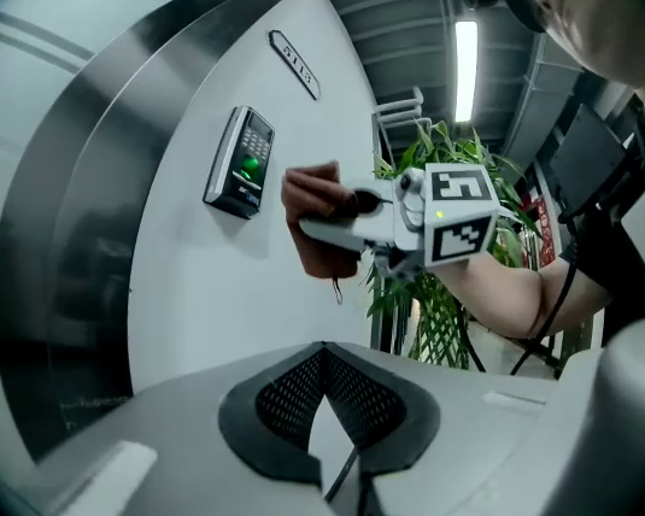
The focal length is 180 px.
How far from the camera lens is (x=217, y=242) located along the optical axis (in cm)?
25.0

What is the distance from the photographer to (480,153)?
46.7 cm

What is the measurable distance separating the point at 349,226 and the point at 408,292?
1.859ft

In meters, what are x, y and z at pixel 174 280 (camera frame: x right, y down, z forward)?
(-0.188, 0.029, 0.194)

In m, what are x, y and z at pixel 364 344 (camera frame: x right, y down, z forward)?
(0.217, 0.446, 0.876)

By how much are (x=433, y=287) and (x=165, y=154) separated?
764mm

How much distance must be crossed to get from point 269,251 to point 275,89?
0.399m

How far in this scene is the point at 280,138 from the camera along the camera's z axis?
0.365 m

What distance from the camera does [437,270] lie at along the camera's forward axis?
0.707 ft

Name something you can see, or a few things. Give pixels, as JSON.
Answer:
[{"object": "small nameplate", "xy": [295, 64]}]

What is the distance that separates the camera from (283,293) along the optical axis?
374 millimetres

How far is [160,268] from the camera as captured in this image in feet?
0.589

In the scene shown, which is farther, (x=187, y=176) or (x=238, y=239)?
(x=238, y=239)

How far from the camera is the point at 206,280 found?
23.4 cm

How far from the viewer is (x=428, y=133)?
5.884 feet

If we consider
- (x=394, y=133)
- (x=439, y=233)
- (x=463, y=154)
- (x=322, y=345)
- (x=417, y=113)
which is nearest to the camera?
(x=322, y=345)

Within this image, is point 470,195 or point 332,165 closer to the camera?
point 470,195

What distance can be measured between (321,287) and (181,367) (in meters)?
0.373
